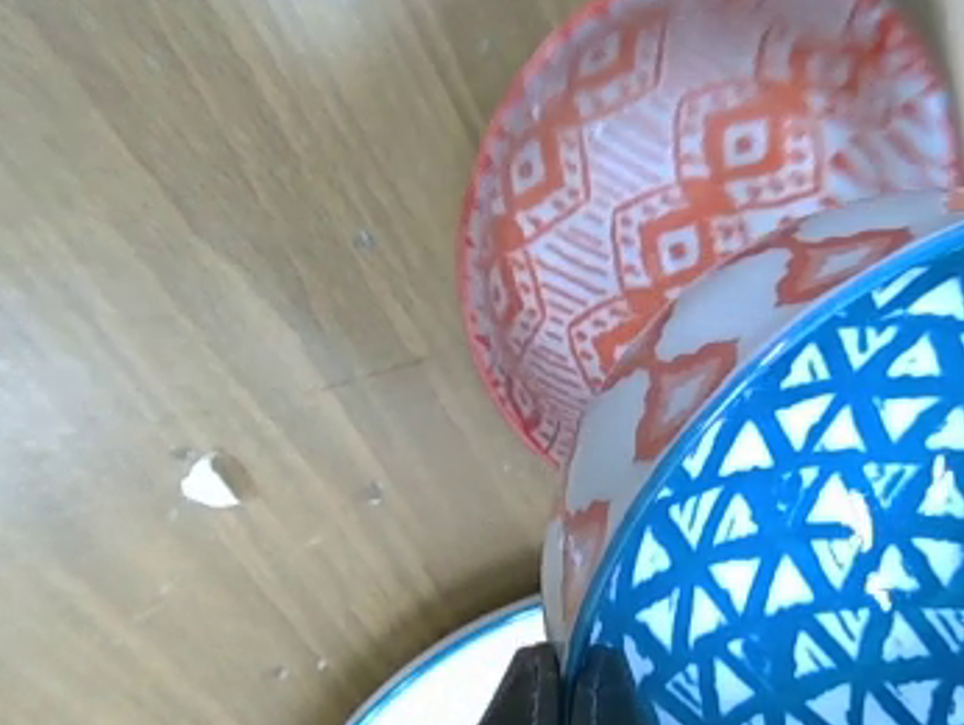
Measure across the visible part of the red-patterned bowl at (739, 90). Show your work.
Physical size ≈ 12.0 cm
Edge pixels: (465, 311), (892, 8)
Size in the image = √((892 − 465)² + (311 − 8)²) = 524 px
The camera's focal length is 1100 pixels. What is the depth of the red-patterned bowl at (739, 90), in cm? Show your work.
Depth = focal length × physical size ÷ size in the image = 1100 × 12.0 ÷ 524 = 25.2 cm
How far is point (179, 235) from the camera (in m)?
0.24
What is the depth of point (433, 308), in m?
0.27
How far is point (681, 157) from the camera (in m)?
0.26
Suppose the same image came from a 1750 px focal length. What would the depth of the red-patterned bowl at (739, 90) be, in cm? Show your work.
Depth = focal length × physical size ÷ size in the image = 1750 × 12.0 ÷ 524 = 40.1 cm
